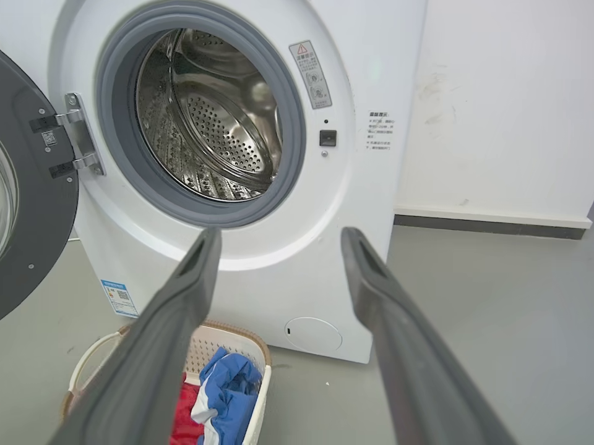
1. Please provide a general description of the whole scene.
A white front-loading washing machine stands on a grey floor with its round door open, revealing an empty-looking metal drum. A light-coloured basket holding red, blue and white fabric sits in front of it, and two dark gripper fingers extend into view from the bottom edge. A white wall is visible to the right.
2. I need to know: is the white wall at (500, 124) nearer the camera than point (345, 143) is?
no
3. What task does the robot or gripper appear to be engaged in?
It appears to be handling laundry, either loading a washing machine or unloading it.
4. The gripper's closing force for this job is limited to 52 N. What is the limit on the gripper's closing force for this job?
The gripper's closing force is limited to 52 N.
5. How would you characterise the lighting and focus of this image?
The scene is brightly and evenly lit, and the background is reasonably sharp while the gripper fingers in the foreground are blurred.
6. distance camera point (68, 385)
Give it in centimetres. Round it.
61 centimetres
